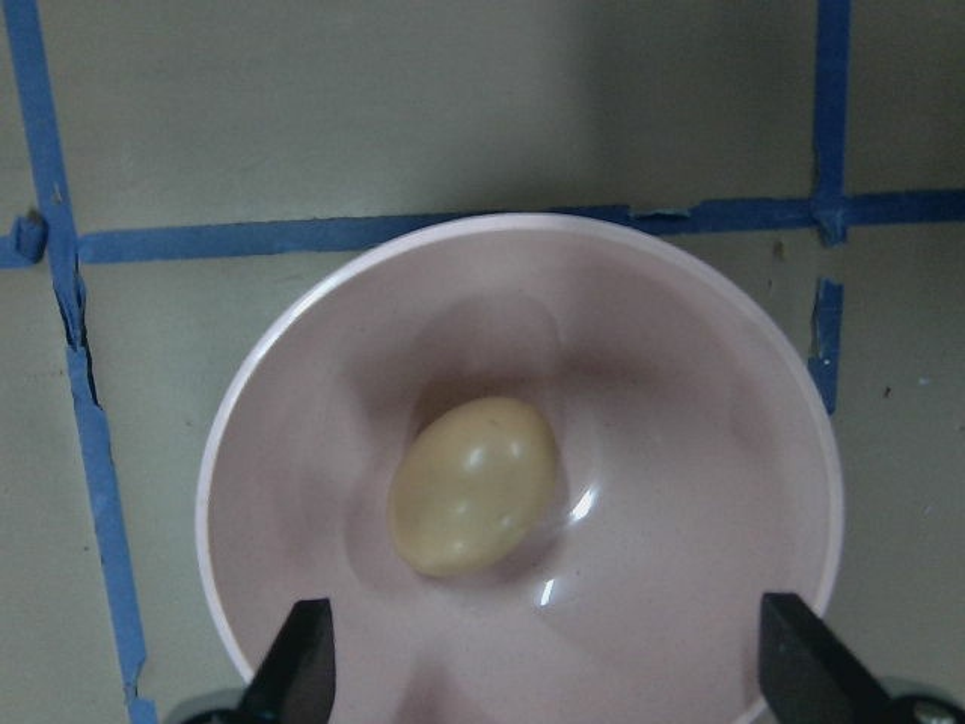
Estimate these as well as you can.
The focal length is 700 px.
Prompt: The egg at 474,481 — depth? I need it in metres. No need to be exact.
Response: Roughly 0.19m.

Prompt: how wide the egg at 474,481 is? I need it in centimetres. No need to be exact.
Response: Roughly 6cm.

